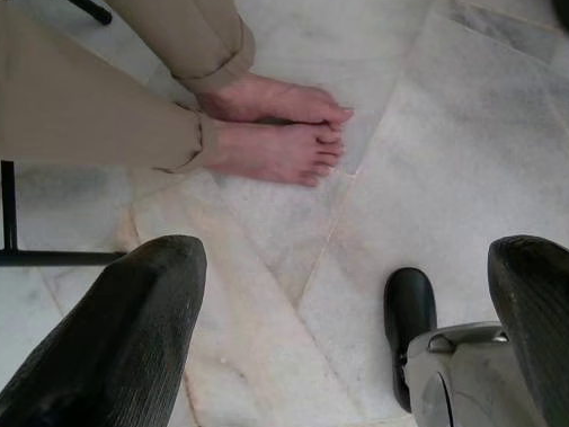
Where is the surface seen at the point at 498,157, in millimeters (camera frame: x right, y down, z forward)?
(317, -84, 657)

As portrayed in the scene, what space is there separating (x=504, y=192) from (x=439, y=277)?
158 mm

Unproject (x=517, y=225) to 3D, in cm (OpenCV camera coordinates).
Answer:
(33.8, 1.8, 63.9)

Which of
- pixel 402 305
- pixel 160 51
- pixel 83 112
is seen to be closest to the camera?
pixel 83 112

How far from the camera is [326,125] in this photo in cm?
68.3

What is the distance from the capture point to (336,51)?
723mm

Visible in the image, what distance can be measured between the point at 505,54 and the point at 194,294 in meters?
0.728

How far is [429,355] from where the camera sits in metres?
0.352

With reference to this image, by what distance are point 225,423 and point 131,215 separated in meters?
0.351

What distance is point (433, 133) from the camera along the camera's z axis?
2.224 ft

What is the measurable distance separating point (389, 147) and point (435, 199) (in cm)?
10.6

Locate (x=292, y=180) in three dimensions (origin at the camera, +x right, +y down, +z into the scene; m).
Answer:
(0.013, -0.049, 0.692)

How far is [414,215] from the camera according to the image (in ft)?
2.181

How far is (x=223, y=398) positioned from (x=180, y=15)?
1.693 ft

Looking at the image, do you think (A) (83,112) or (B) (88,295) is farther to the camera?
(A) (83,112)

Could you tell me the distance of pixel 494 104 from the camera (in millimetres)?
669

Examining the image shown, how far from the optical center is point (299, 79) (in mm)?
726

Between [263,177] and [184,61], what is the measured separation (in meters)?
0.215

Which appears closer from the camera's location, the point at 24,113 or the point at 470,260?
the point at 24,113

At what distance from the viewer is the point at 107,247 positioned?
749mm

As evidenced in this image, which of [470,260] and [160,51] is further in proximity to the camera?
[470,260]

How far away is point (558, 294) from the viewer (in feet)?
0.231

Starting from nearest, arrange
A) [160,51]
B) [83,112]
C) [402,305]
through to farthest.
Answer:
[83,112] → [160,51] → [402,305]
